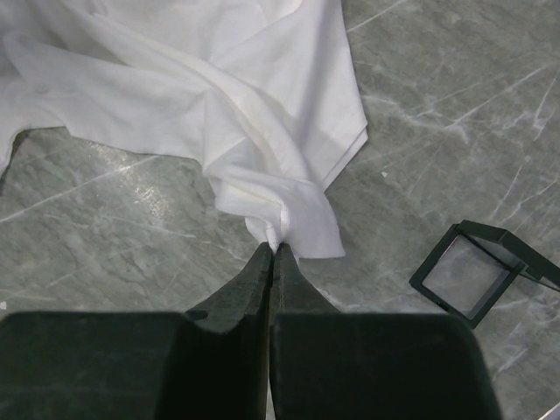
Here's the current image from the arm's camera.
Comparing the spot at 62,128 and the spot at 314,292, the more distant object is the spot at 62,128.
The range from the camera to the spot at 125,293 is 33 centimeters.
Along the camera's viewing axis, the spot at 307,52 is 31 centimeters out.
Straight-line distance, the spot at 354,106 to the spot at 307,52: 6 centimeters.
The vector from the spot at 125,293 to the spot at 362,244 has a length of 23 centimeters.
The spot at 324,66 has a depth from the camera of 31 centimeters.
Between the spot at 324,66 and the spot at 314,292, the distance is 27 centimeters.
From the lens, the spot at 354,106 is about 31 centimeters away.
